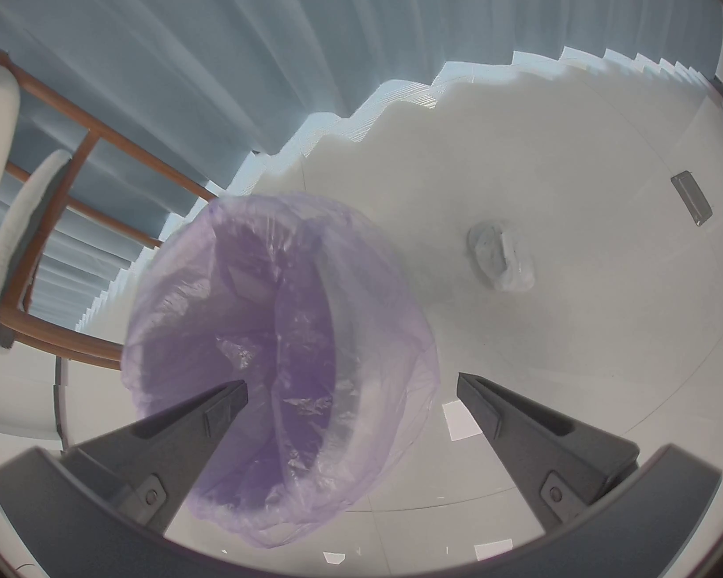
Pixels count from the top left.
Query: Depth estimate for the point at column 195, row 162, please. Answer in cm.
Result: Around 43.9 centimeters.
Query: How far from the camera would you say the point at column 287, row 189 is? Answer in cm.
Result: Around 49.8 centimeters.
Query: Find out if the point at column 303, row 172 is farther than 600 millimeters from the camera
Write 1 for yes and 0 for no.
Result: 0
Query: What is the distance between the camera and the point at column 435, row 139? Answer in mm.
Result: Around 395 millimeters.
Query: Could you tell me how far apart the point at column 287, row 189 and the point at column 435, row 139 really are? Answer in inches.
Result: Around 13.9 inches.
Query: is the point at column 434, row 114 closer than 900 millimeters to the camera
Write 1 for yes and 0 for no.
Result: 1
